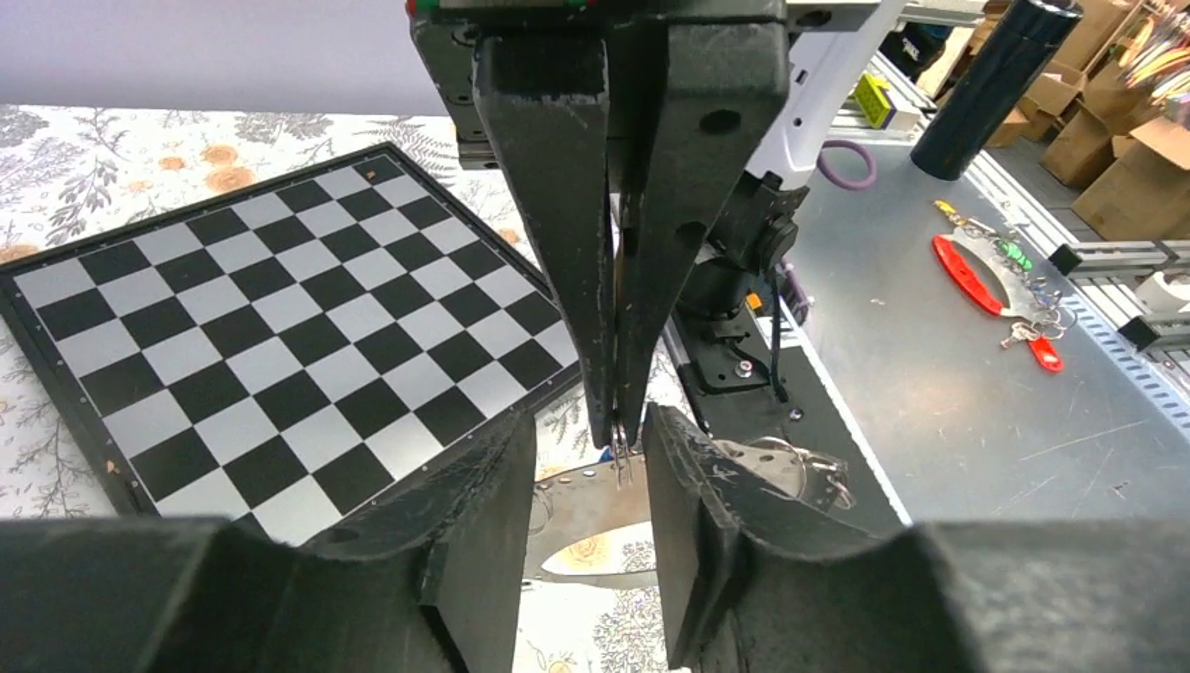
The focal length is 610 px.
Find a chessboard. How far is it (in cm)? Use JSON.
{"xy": [278, 340], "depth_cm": 41.3}
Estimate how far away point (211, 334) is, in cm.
40.5
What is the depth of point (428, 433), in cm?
38.9
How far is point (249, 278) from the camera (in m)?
0.442
